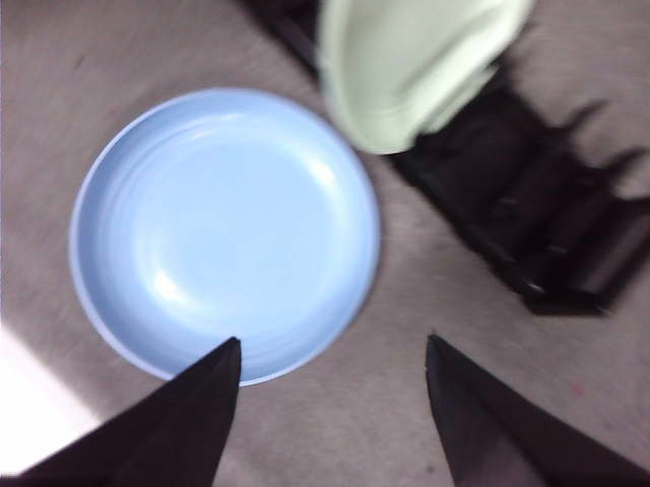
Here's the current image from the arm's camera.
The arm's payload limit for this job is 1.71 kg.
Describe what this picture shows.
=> A round light blue plate lies beside a black rack holding pale green dishware, with two dark gripper fingers reaching in from the bottom edge.
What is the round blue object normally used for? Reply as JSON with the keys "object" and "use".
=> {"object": "plate", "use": "holding or serving food"}
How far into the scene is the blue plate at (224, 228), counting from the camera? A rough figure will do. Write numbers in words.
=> Three hundred twenty-eight millimetres
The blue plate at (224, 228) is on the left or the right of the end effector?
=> Left
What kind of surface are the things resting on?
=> They are resting on a flat, greyish-brown surface.
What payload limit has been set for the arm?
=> The arm's payload limit is 1.71 kg.
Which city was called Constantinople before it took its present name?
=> Istanbul was formerly called Constantinople.
